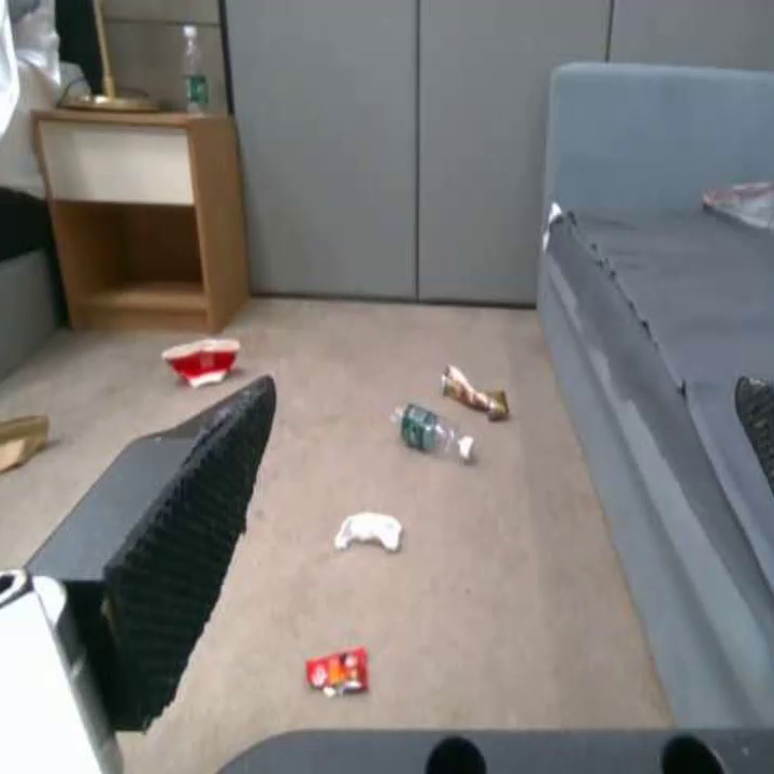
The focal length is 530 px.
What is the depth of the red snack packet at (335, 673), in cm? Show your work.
Real size ≈ 7.3 cm
Opposite edges: (306, 678), (367, 668)
Size in pixels = √((367 − 306)² + (678 − 668)²) = 62 px
Depth = focal length × real size ÷ size in pixels = 530 × 7.3 ÷ 62 = 62.4 cm
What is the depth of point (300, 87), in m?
1.582
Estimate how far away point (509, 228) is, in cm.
171.6
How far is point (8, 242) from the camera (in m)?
1.245
